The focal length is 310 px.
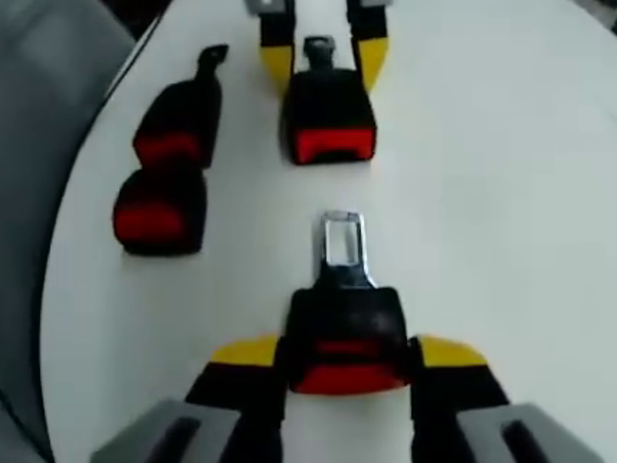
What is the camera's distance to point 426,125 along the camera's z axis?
21.1 centimetres

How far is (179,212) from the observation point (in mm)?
150

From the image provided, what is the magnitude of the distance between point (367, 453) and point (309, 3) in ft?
1.49

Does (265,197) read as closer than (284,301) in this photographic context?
No

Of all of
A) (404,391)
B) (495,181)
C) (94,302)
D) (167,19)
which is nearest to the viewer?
(404,391)

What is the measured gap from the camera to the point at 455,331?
145 millimetres

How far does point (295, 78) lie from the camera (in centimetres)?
18.6

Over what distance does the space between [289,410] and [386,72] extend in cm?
26.8

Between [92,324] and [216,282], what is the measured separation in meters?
0.09

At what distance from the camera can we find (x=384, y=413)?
0.13m

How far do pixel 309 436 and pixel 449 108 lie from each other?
253 millimetres

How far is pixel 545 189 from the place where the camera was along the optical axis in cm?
18.2

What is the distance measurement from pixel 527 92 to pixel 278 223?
0.950ft

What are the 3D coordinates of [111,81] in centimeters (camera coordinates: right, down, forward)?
(-23.5, -16.6, 26.8)

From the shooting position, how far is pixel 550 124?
0.21m

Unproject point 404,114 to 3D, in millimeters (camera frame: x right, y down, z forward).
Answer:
(74, -91, 216)

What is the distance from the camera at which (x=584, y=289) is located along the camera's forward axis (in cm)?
14.5

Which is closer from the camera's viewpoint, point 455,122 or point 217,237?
point 217,237

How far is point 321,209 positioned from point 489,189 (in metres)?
0.12

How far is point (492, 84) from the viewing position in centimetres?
23.9

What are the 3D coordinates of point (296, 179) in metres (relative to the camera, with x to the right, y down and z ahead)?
(-0.007, -0.033, 0.191)

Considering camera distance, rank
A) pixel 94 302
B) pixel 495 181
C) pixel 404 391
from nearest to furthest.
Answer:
pixel 404 391 → pixel 94 302 → pixel 495 181

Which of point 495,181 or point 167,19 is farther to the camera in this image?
point 167,19
